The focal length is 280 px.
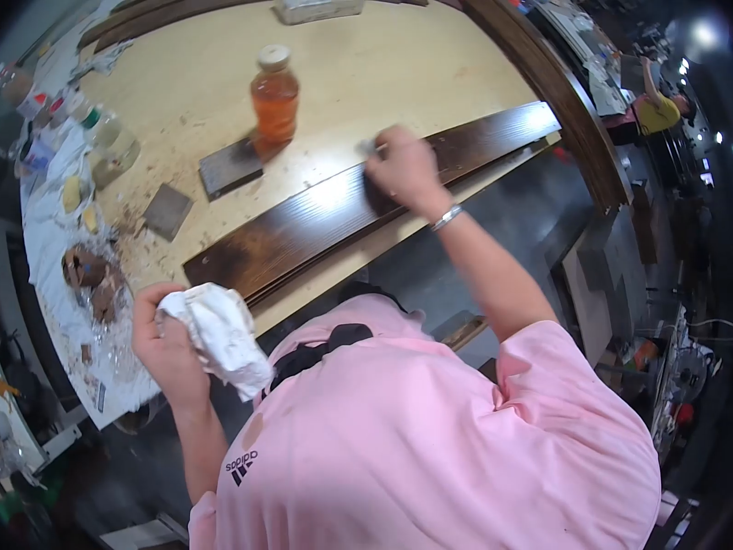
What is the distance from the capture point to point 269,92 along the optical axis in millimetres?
299

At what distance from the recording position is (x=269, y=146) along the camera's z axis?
1.400ft

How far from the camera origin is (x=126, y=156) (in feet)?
1.102

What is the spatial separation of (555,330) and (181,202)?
54.3 cm

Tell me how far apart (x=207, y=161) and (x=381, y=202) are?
29.6 centimetres

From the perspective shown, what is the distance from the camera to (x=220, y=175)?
389 millimetres

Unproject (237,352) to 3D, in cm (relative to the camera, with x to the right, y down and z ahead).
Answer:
(-9.9, 5.9, 19.6)

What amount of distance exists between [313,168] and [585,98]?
84.6 centimetres

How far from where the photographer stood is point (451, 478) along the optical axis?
0.133 metres

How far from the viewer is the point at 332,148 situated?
18.41 inches

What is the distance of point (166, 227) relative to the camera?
0.366 metres

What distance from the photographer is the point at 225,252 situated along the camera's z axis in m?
0.332

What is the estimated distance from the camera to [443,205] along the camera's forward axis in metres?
0.346

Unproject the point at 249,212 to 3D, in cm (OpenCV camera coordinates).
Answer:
(-19.1, -10.3, 42.7)

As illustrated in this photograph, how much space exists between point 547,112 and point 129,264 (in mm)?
994

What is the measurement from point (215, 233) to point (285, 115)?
215 mm

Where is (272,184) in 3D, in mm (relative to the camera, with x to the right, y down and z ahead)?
(-157, -153, 439)

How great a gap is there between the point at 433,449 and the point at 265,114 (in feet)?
1.420
